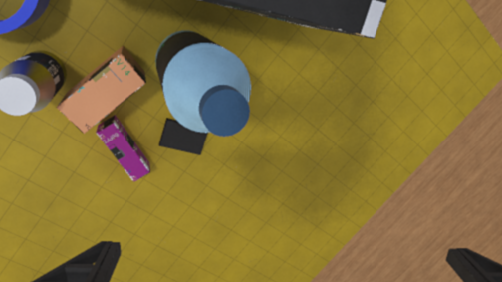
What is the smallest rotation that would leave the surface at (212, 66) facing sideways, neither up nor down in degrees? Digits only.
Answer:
27
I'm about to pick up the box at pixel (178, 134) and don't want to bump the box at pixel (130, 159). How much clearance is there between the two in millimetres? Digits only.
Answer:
21
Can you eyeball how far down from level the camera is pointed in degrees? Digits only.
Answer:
63
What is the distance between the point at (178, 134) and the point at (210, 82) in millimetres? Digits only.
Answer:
186
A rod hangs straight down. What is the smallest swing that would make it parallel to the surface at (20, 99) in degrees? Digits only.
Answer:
90
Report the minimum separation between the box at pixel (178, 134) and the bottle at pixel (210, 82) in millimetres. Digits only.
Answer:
32
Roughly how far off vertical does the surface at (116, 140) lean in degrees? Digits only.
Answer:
90
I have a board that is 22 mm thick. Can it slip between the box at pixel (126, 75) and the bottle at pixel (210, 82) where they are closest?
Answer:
No.
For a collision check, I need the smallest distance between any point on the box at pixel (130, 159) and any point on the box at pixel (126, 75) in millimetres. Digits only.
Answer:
13
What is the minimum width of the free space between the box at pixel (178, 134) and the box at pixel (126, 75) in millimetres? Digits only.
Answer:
55
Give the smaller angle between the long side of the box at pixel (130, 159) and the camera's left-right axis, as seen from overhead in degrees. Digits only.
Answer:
64
